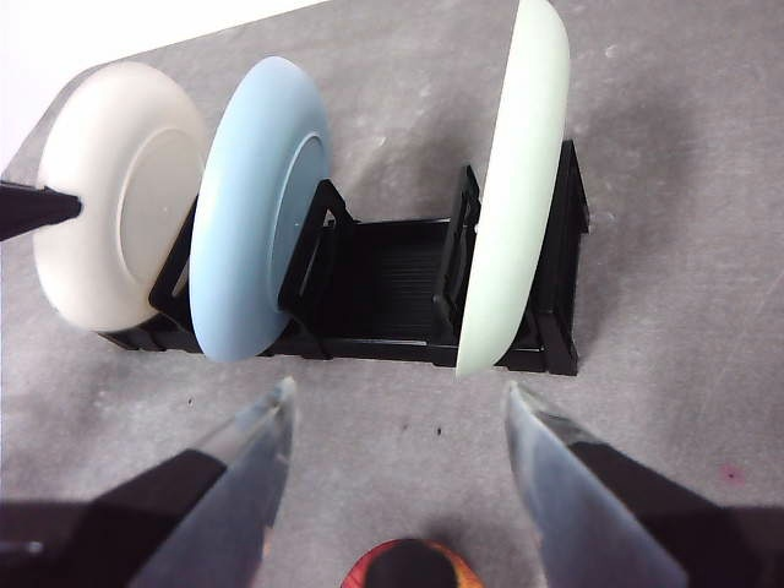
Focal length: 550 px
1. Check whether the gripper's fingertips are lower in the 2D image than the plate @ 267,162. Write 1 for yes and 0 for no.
1.
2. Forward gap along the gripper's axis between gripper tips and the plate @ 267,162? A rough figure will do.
Approximately 0.18 m.
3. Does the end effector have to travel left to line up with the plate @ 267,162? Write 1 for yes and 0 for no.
1
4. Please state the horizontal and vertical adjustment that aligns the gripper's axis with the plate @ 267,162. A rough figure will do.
0.07 m to the left, then 0.03 m up.
